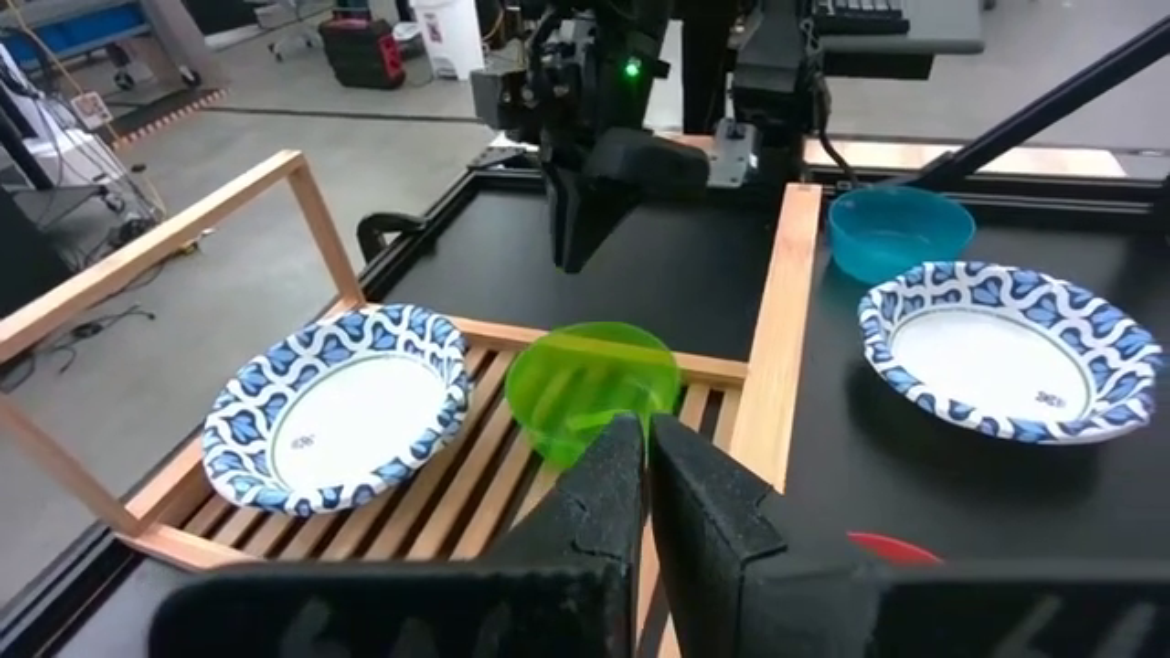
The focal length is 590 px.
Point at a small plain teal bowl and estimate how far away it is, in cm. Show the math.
Location: (900, 227)
Endpoints: (831, 247), (962, 207)
Apparent size = √((962 − 831)² + (247 − 207)²) = 137 px
Physical size ≈ 12.3 cm
Depth = focal length × physical size ÷ apparent size = 590 × 12.3 ÷ 137 = 53.0 cm
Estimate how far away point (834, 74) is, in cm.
91.8
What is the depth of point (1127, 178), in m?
0.596
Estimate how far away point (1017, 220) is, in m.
0.587
